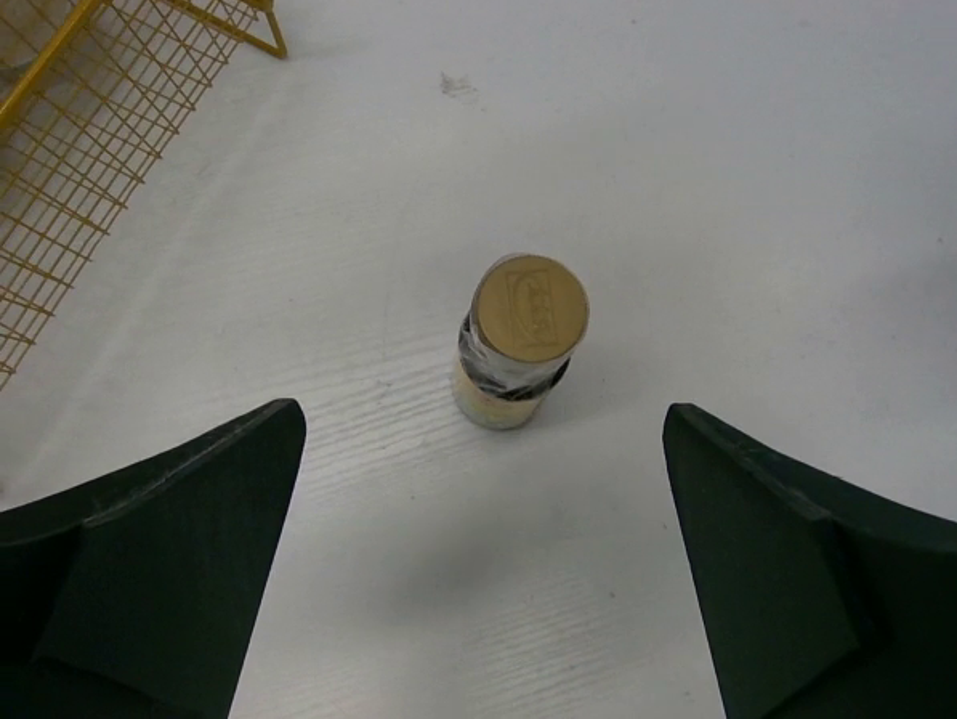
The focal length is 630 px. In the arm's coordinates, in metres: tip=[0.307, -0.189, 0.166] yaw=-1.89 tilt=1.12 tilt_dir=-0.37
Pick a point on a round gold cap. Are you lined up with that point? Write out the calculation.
Round gold cap: at (529, 302)
Going straight down, the gripper lands at: (463, 453)
Gap right in the picture: about 0.011 m
Gap up in the picture: about 0.028 m
Picture right, in the arm's axes = (cos(yaw), sin(yaw)) = (cos(-1.89), sin(-1.89)) = (-0.314, -0.949)
Picture up, in the arm's axes = (-sin(yaw), cos(yaw)) = (0.949, -0.314)
Move = gap right * picture right + gap up * picture up = 0.011 * (-0.314, -0.949) + 0.028 * (0.949, -0.314) = (0.023, -0.019) m
Goal = tip + move = (0.307, -0.189) + (0.023, -0.019) = (0.330, -0.208) m
Length of the move = sqrt(0.023^2 + (-0.019)^2) = 0.030 m
Lined up (within 0.02 m)? 0.030 >= 0.02, so no
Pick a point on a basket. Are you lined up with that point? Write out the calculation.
Basket: at (113, 101)
Going straight down, the gripper lands at: (463, 453)
Gap right in the picture: about -0.180 m
Gap up in the picture: about 0.171 m
Picture right, in the arm's axes = (cos(yaw), sin(yaw)) = (cos(-1.89), sin(-1.89)) = (-0.314, -0.949)
Picture up, in the arm's axes = (-sin(yaw), cos(yaw)) = (0.949, -0.314)
Move = gap right * picture right + gap up * picture up = -0.180 * (-0.314, -0.949) + 0.171 * (0.949, -0.314) = (0.219, 0.117) m
Goal = tip + move = (0.307, -0.189) + (0.219, 0.117) = (0.526, -0.072) m
Length of the move = sqrt(0.219^2 + 0.117^2) = 0.248 m
Lined up (within 0.02 m)? 0.248 >= 0.02, so no
